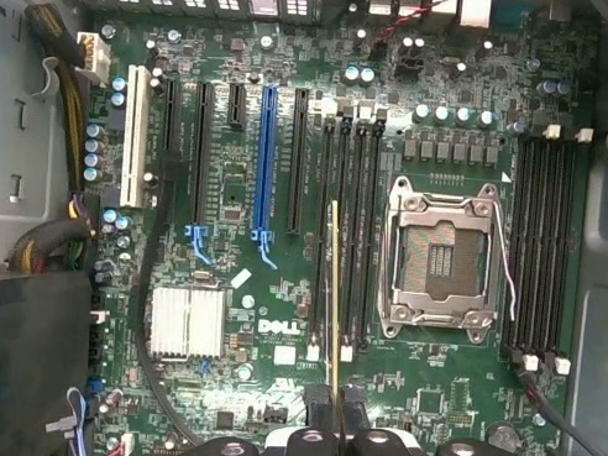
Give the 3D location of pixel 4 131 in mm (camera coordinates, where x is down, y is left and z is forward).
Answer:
(-48, 149, 243)

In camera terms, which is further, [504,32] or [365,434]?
[504,32]

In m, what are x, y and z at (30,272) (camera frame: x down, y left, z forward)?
(0.022, 0.138, 0.243)

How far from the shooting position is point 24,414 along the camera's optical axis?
22.2 cm

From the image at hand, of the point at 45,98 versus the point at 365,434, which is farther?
the point at 45,98

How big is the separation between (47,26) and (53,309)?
14.3 centimetres

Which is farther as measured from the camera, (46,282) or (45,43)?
(45,43)

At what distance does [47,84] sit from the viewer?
0.265 m

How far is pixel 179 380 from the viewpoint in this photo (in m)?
0.311

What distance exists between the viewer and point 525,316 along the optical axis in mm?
309

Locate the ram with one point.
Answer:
(335,300)

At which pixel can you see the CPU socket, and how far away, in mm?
(440, 263), 311 mm

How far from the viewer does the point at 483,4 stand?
288 mm

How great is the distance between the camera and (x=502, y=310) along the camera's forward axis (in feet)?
1.024

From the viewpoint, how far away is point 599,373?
0.939ft

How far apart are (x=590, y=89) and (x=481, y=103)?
71mm

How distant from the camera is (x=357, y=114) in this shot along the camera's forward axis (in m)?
0.309

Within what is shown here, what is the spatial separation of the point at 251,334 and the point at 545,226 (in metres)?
0.201

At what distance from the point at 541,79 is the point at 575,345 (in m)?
0.173

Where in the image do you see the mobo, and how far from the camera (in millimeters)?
[220, 189], 314 millimeters
